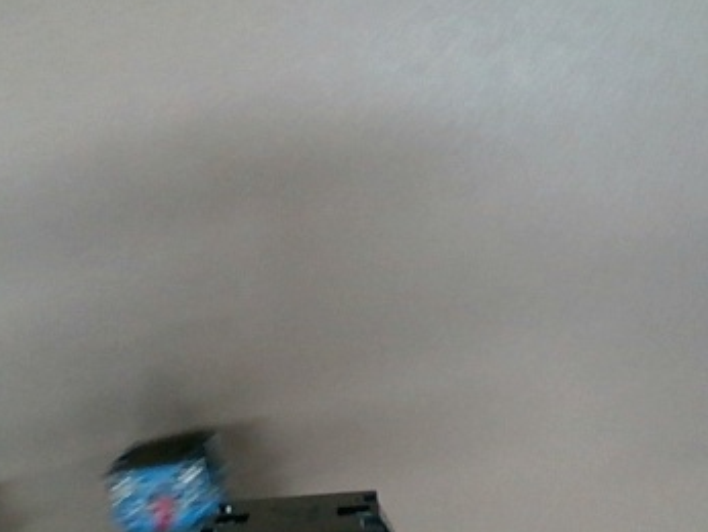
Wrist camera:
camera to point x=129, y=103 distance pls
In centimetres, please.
27.5 centimetres
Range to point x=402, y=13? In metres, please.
0.269 metres
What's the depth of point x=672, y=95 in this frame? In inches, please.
10.7 inches
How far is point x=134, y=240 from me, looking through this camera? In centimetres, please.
28.3 centimetres
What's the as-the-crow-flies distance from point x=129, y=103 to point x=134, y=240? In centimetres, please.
4.7 centimetres
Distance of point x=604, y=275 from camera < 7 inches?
no
